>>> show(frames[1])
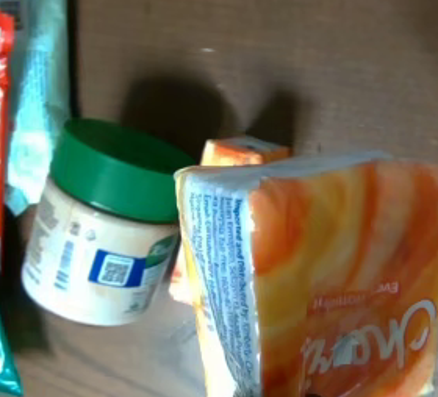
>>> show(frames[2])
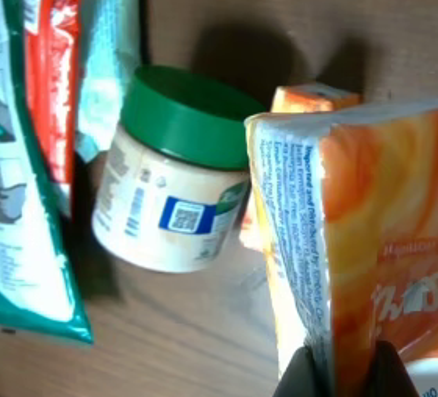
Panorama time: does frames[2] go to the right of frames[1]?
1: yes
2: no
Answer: 2
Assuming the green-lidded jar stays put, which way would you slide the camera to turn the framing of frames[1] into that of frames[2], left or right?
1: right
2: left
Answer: 2
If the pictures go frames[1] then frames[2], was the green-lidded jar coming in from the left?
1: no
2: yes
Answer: 2
